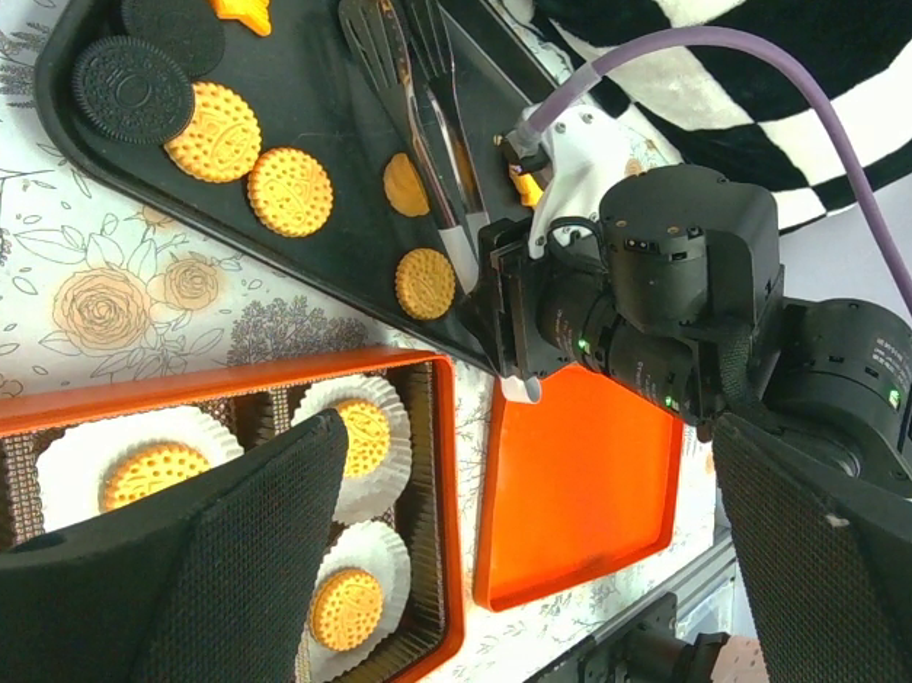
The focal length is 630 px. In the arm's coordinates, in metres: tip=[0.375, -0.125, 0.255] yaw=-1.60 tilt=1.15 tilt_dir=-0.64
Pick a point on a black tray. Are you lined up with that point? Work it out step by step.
Black tray: pixel (294, 73)
Where the gripper would land if it went straight down: (134, 369)
Gap right in the image ≈ 0.080 m
Gap up in the image ≈ 0.165 m
Image right, in the arm's axes = (cos(yaw), sin(yaw)) = (cos(-1.60), sin(-1.60)) = (-0.029, -1.000)
Image up, in the arm's axes = (-sin(yaw), cos(yaw)) = (1.000, -0.029)
Move = gap right · image right + gap up · image up = 0.080 · (-0.029, -1.000) + 0.165 · (1.000, -0.029) = (0.163, -0.085) m
Target = tip + move = (0.375, -0.125) + (0.163, -0.085) = (0.538, -0.210) m
Length of the move = √(0.163² + (-0.085)²) = 0.184 m
Lined up (within 0.02 m)? 0.184 ≥ 0.02, so no
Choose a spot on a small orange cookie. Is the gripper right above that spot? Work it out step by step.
Small orange cookie: pixel (345, 613)
Where the gripper would land if it went straight down: (134, 369)
Gap right in the image ≈ 0.110 m
Gap up in the image ≈ -0.156 m
Image right, in the arm's axes = (cos(yaw), sin(yaw)) = (cos(-1.60), sin(-1.60)) = (-0.029, -1.000)
Image up, in the arm's axes = (-sin(yaw), cos(yaw)) = (1.000, -0.029)
Move = gap right · image right + gap up · image up = 0.110 · (-0.029, -1.000) + (-0.156) · (1.000, -0.029) = (-0.159, -0.105) m
Target = tip + move = (0.375, -0.125) + (-0.159, -0.105) = (0.216, -0.230) m
Length of the move = √((-0.159)² + (-0.105)²) = 0.191 m
Lined up (within 0.02 m)? 0.191 ≥ 0.02, so no
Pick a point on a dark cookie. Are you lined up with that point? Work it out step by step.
Dark cookie: pixel (131, 83)
Where the gripper would land if it went straight down: (134, 369)
Gap right in the image ≈ -0.009 m
Gap up in the image ≈ 0.129 m
Image right, in the arm's axes = (cos(yaw), sin(yaw)) = (cos(-1.60), sin(-1.60)) = (-0.029, -1.000)
Image up, in the arm's axes = (-sin(yaw), cos(yaw)) = (1.000, -0.029)
Move = gap right · image right + gap up · image up = -0.009 · (-0.029, -1.000) + 0.129 · (1.000, -0.029) = (0.129, 0.005) m
Target = tip + move = (0.375, -0.125) + (0.129, 0.005) = (0.504, -0.120) m
Length of the move = √(0.129² + 0.005²) = 0.129 m
Lined up (within 0.02 m)? 0.129 ≥ 0.02, so no
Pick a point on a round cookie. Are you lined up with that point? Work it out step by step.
Round cookie: pixel (213, 151)
Where the gripper would land if it went straight down: (134, 369)
Gap right in the image ≈ 0.030 m
Gap up in the image ≈ 0.108 m
Image right, in the arm's axes = (cos(yaw), sin(yaw)) = (cos(-1.60), sin(-1.60)) = (-0.029, -1.000)
Image up, in the arm's axes = (-sin(yaw), cos(yaw)) = (1.000, -0.029)
Move = gap right · image right + gap up · image up = 0.030 · (-0.029, -1.000) + 0.108 · (1.000, -0.029) = (0.107, -0.033) m
Target = tip + move = (0.375, -0.125) + (0.107, -0.033) = (0.482, -0.158) m
Length of the move = √(0.107² + (-0.033)²) = 0.112 m
Lined up (within 0.02 m)? 0.112 ≥ 0.02, so no
